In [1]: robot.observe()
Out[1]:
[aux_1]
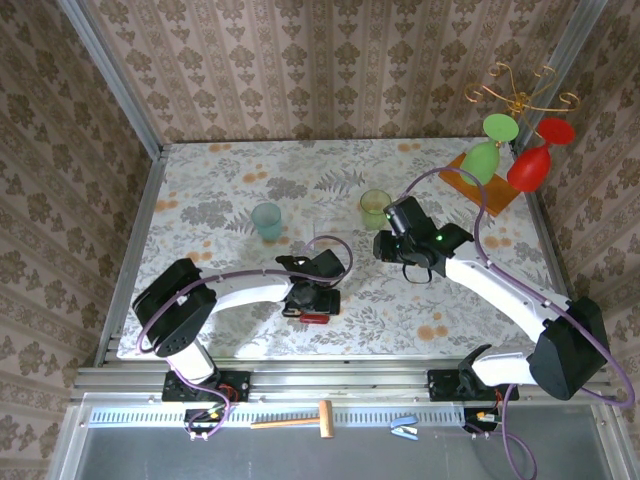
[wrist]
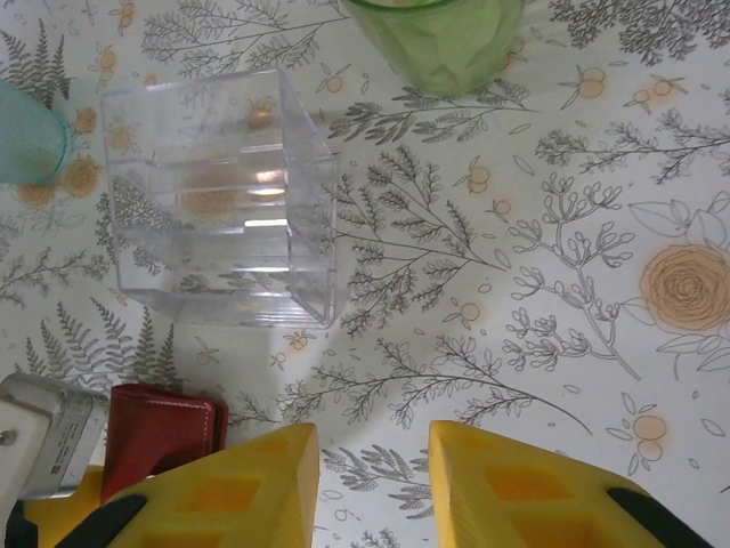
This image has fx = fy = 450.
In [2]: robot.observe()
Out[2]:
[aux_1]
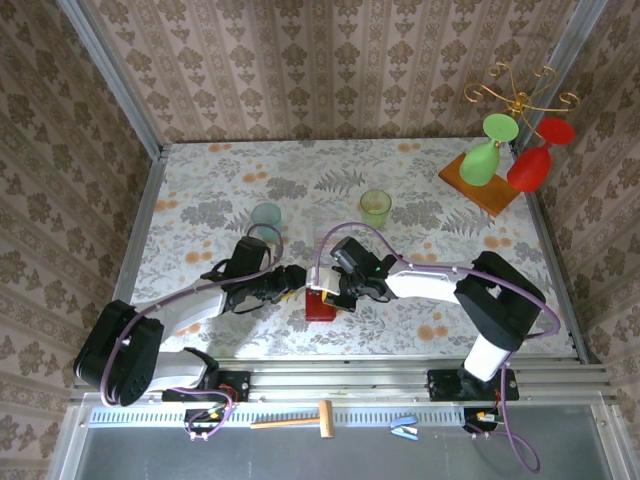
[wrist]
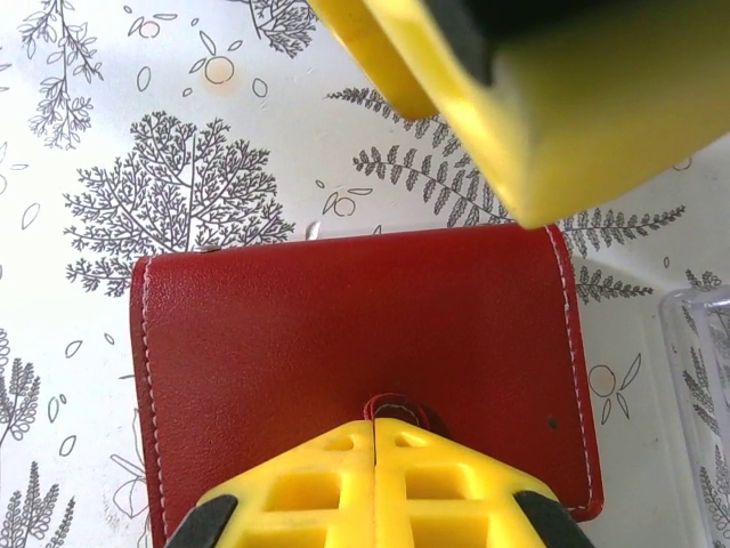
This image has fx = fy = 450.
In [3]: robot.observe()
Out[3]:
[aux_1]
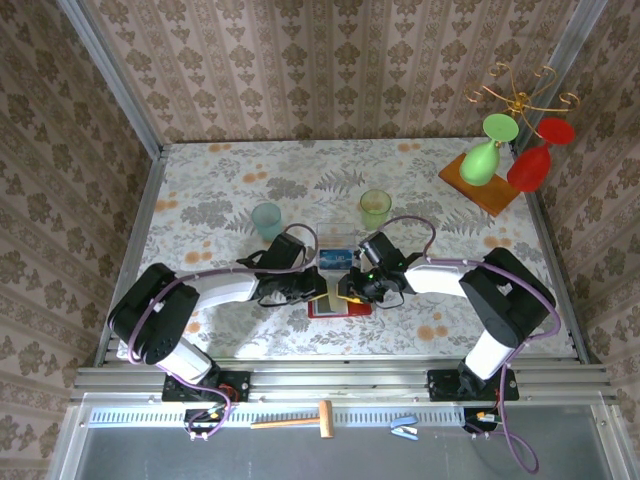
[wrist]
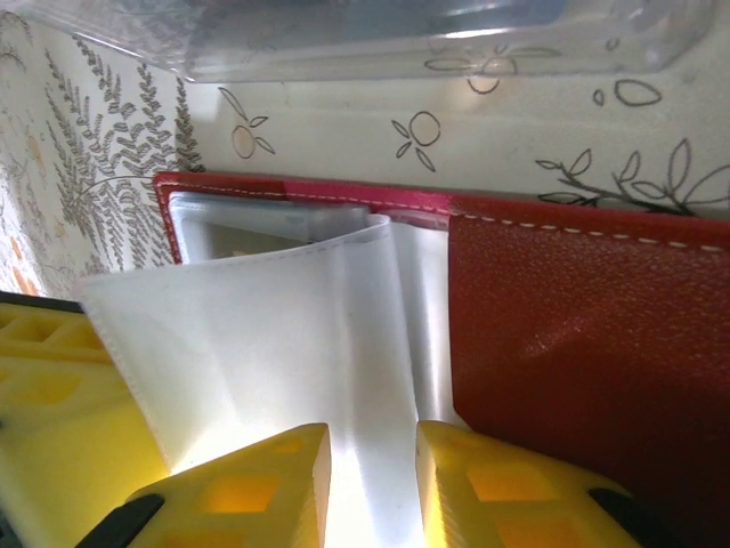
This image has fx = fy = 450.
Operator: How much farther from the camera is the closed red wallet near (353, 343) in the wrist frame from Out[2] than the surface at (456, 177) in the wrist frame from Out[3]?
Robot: 2.8 centimetres
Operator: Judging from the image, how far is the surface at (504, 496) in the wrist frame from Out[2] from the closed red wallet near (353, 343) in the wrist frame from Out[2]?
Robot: about 4.8 centimetres
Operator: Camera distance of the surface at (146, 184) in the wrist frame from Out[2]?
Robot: about 12.8 centimetres
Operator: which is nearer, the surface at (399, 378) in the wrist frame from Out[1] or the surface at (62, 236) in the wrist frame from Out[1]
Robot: the surface at (399, 378) in the wrist frame from Out[1]
